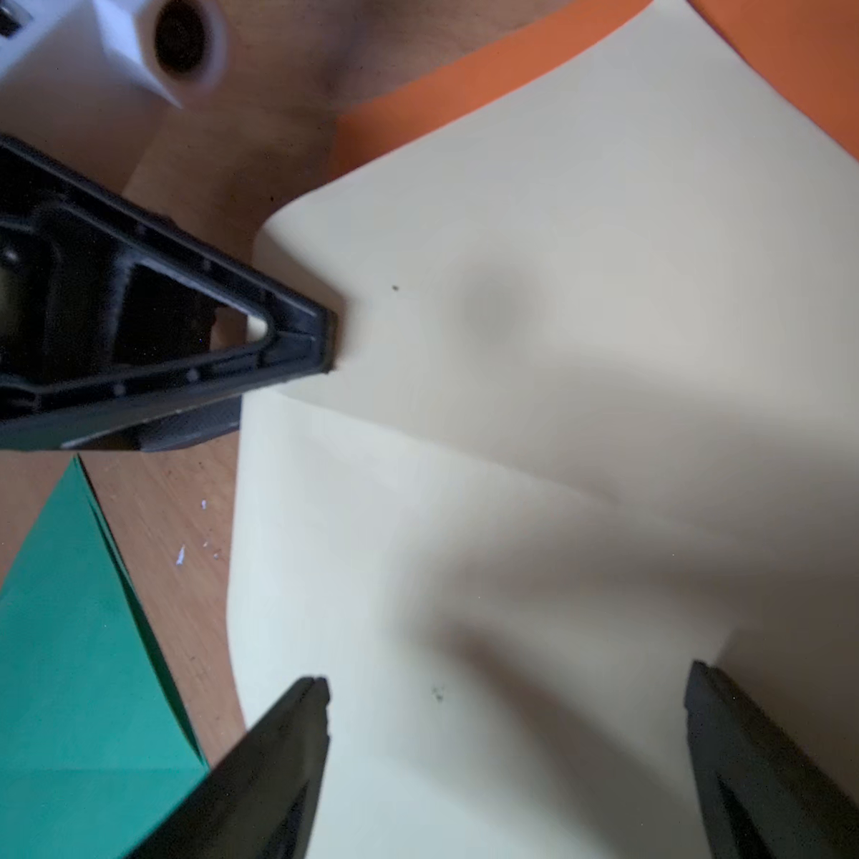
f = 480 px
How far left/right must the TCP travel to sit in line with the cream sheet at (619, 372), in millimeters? 29 mm to the right
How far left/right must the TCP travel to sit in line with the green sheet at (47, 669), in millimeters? 201 mm to the left
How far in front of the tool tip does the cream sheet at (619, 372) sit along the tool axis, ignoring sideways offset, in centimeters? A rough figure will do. About 5 cm
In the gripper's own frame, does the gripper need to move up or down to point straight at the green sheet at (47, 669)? Down
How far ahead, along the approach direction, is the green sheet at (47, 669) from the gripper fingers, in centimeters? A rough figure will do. About 8 cm
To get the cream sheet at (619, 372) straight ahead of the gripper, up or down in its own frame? Up
